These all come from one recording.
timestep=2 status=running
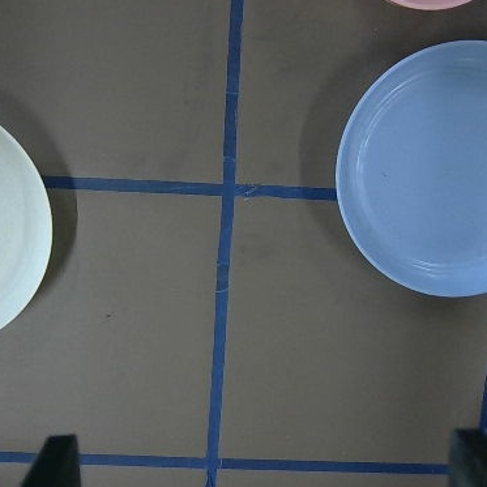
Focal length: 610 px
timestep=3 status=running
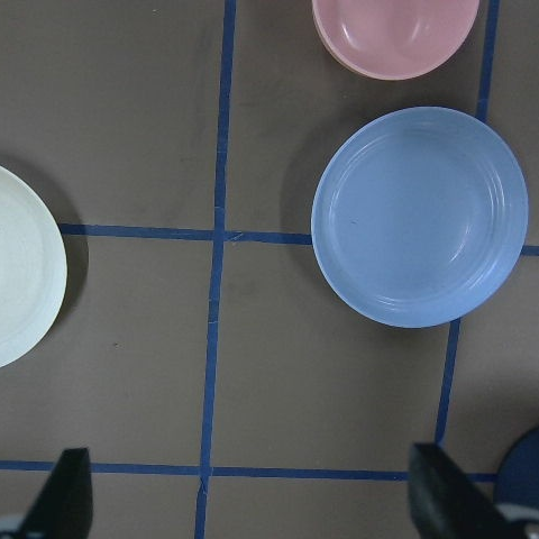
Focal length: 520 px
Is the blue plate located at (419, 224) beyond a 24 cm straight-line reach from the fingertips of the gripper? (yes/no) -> Yes.
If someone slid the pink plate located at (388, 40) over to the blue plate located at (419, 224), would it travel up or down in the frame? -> down
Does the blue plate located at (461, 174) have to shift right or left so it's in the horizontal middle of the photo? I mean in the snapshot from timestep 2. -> left
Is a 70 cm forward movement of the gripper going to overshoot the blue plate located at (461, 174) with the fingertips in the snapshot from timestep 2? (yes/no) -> Yes.
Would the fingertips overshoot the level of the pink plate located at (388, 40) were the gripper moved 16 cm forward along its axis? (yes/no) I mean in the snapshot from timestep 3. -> No.
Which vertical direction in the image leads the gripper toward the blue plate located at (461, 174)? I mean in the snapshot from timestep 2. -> up
